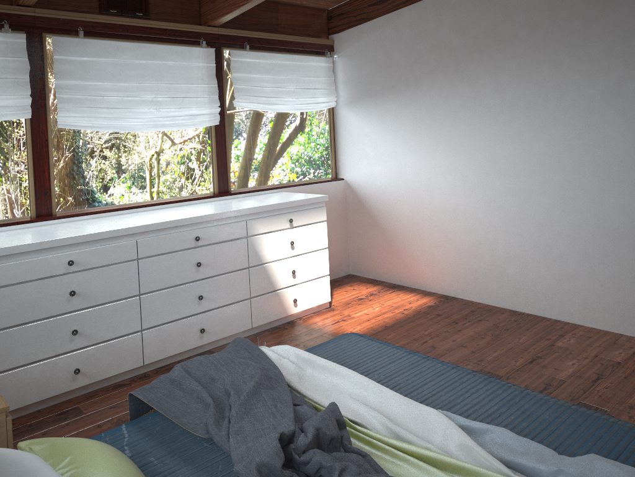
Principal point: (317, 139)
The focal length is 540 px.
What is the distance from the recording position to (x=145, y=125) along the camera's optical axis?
153 inches

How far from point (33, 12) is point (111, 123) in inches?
33.3

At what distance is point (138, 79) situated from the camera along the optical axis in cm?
387

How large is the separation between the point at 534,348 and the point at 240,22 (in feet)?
10.8

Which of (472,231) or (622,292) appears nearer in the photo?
(622,292)

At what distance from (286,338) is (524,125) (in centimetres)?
222

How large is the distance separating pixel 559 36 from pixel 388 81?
151cm

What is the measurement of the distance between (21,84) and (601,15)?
12.0 ft

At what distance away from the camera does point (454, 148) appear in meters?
4.28

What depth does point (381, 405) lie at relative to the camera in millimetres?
2016

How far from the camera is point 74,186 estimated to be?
3633 millimetres

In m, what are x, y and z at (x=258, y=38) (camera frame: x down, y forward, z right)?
(-0.87, 4.62, -0.51)

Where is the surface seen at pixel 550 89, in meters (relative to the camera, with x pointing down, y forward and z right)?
(-0.35, 3.69, 1.59)

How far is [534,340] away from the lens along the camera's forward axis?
3.40m

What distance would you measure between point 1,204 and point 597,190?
377 cm

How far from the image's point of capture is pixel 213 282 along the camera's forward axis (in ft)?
11.5

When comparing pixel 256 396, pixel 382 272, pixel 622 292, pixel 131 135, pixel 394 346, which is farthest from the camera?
pixel 382 272

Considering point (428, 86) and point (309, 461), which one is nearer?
point (309, 461)

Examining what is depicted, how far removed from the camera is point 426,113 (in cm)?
446

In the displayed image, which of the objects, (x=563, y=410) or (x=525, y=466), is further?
(x=563, y=410)

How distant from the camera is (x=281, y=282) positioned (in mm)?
3887

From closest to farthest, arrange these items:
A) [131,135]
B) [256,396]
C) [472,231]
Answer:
[256,396] < [131,135] < [472,231]

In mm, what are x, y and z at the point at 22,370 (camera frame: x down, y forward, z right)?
(1171, 2756, -1502)
